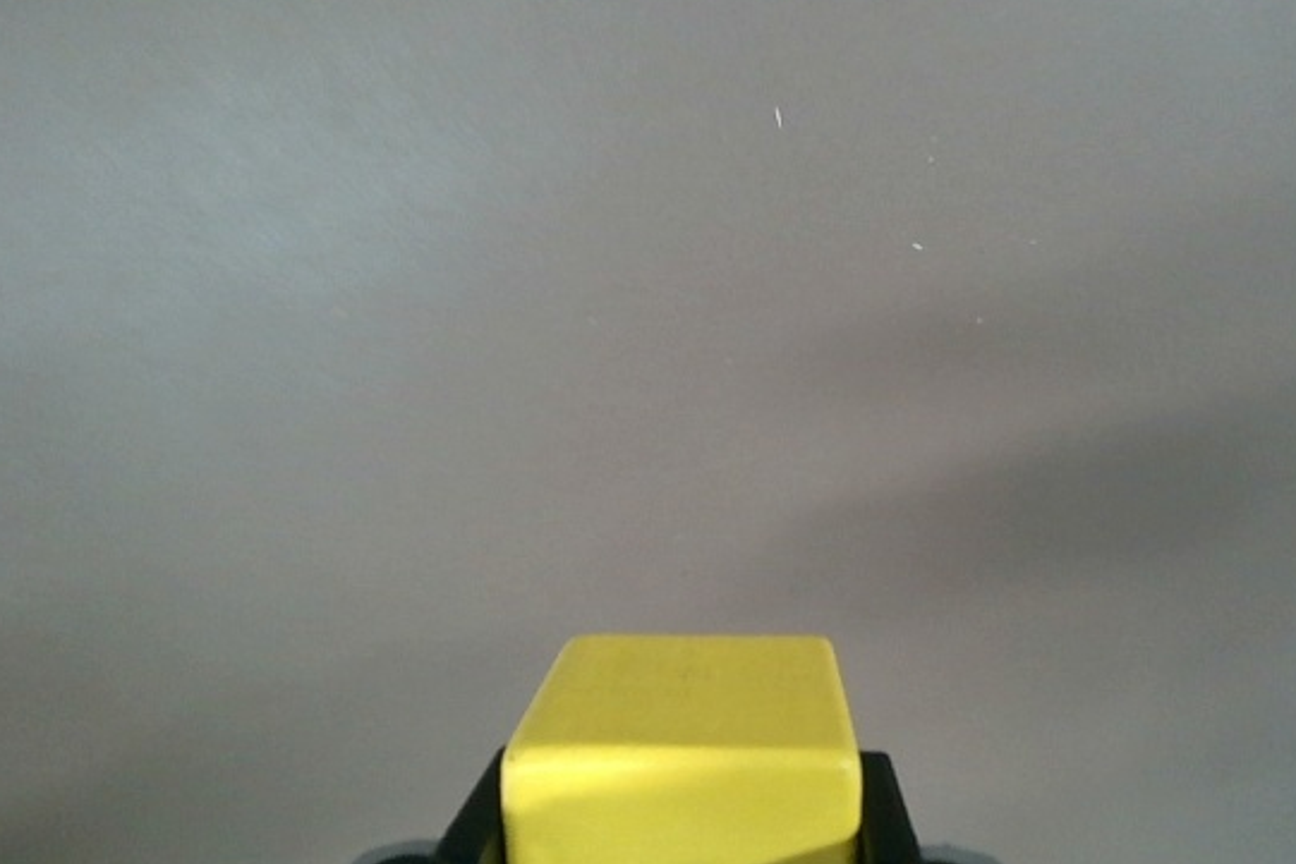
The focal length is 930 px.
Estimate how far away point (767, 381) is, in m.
0.351
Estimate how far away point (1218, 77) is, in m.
0.330
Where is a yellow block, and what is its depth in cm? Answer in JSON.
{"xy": [683, 771], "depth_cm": 13.2}
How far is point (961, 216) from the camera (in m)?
0.339
